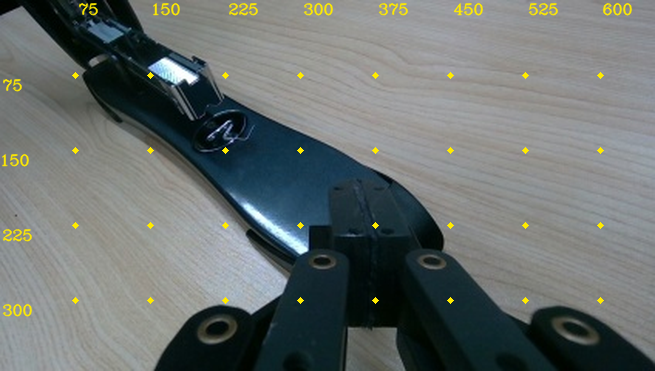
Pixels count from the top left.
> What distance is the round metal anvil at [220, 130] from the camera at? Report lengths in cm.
16.5 cm
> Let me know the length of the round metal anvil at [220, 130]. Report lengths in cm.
2.8 cm
